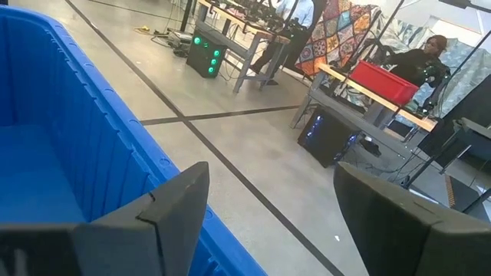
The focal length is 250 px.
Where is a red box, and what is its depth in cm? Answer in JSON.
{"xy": [386, 84], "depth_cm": 233.3}
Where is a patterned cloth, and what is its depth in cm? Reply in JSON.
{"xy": [341, 26], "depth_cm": 463.4}
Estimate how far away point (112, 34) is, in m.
3.29
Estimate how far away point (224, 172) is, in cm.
190.9
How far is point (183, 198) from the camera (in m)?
0.08
